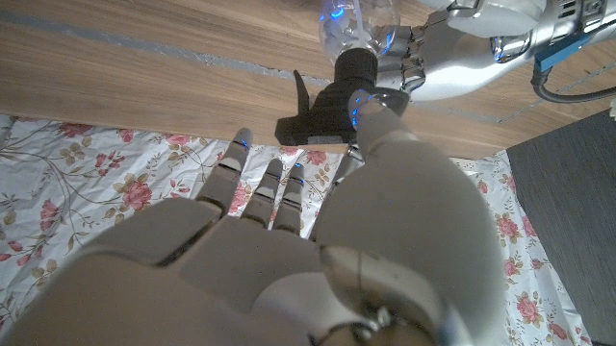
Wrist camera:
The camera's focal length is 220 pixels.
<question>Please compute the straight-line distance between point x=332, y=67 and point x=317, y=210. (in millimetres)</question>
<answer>338 millimetres</answer>
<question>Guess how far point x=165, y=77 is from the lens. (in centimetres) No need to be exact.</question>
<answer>36 centimetres</answer>
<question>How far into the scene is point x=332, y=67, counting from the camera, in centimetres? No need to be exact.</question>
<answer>37 centimetres</answer>
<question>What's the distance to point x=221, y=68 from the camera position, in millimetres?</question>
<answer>355 millimetres</answer>
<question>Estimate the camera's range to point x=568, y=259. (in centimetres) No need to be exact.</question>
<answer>142 centimetres</answer>
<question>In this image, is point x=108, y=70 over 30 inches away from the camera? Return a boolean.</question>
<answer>False</answer>
